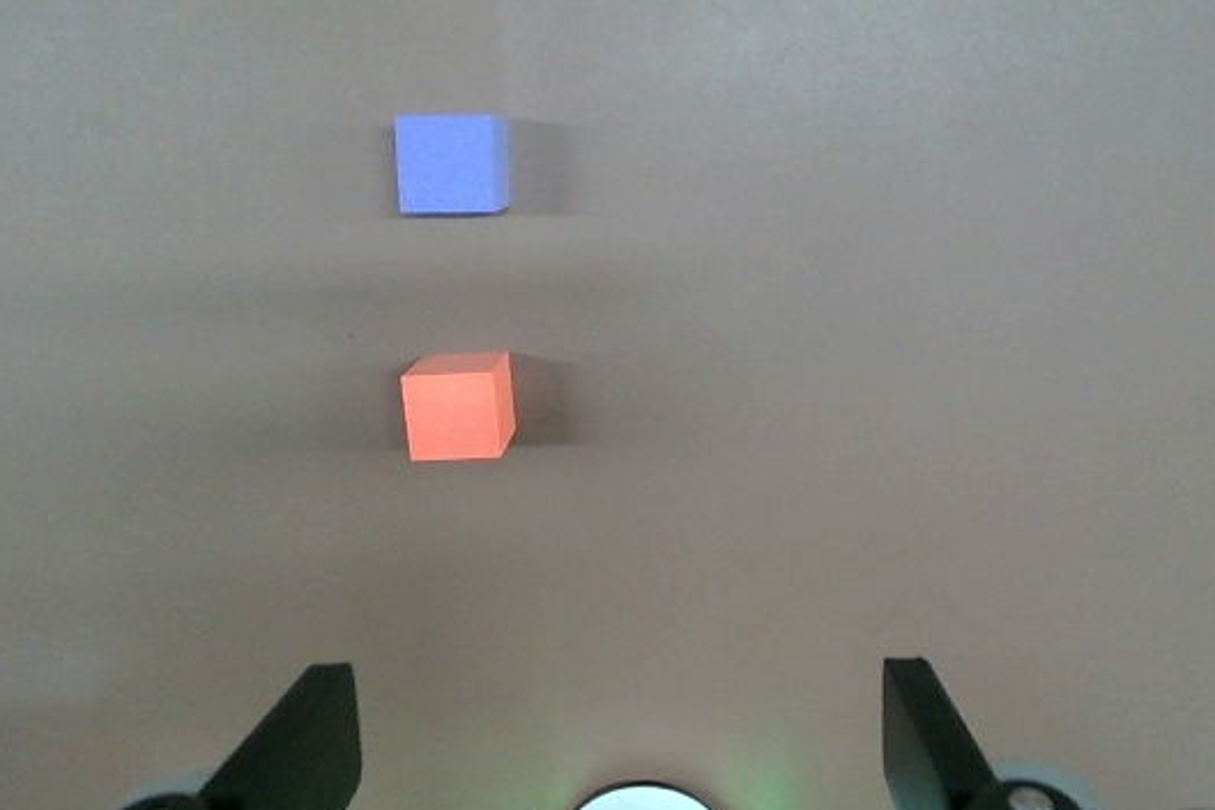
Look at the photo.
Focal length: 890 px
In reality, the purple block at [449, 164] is 7.0 centimeters wide.
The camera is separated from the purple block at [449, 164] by 56.0 centimeters.
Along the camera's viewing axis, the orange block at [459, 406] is 59.5 centimeters out.
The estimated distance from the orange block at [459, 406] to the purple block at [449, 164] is 15.8 centimeters.
